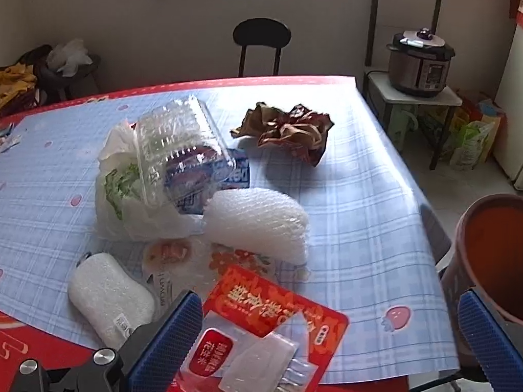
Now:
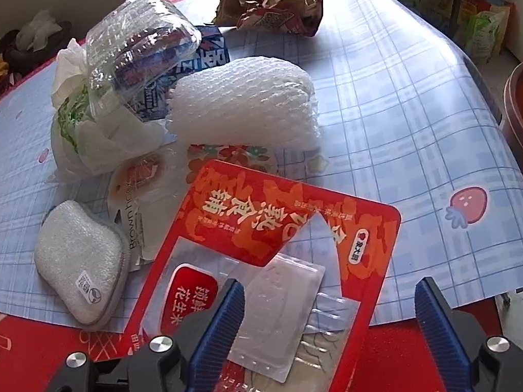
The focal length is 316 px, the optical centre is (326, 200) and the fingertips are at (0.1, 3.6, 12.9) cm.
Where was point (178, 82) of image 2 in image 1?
[214, 195]
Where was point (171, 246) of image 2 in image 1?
[206, 315]
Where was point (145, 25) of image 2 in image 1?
[193, 141]
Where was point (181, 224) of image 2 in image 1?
[212, 303]
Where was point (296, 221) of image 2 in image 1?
[286, 314]
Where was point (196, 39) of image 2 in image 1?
[230, 164]
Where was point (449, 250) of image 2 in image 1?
[379, 344]
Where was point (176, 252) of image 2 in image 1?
[207, 319]
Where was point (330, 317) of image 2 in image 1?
[298, 375]
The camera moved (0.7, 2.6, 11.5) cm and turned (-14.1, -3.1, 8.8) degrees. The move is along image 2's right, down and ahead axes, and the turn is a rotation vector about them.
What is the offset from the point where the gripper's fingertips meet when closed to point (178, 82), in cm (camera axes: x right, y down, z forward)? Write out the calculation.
In image 1: (214, 195)
Lens distortion: too large to triangulate
Estimated depth ≈ 22.5 cm
Right of the camera ≈ -12.1 cm
Down from the camera ≈ -9.7 cm
Offset = (right, down, depth) − fingertips = (-12.1, -9.7, 22.5) − (0.1, 3.6, 12.9) = (-12.2, -13.3, 9.6) cm
Would closing now pinch that exact spot? no
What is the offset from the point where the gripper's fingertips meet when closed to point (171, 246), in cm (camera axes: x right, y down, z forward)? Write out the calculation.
In image 1: (206, 315)
Lens distortion: large, but it has little effect on this depth
Corrected for the turn = (206, 315) rotated by (14.1, 3.1, -8.8) degrees = (243, 246)
Disparity in x = 243 − 171 = 72 px
Pixels from centre = 243 − 326 = -83 px
Depth = (focal length × move right − pixels from centre × move ahead) / disparity = (316 × 0.7 − (-83) × 11.5) / 72 = (221.2 − (-954.5)) / 72 = 1175.7 / 72 = 16.3 cm
Right of the camera ≈ -8.8 cm
Down from the camera ≈ 2.6 cm
Offset = (right, down, depth) − fingertips = (-8.8, 2.6, 16.3) − (0.1, 3.6, 12.9) = (-8.9, -1.0, 3.4) cm
Would closing now pinch that exact spot? no
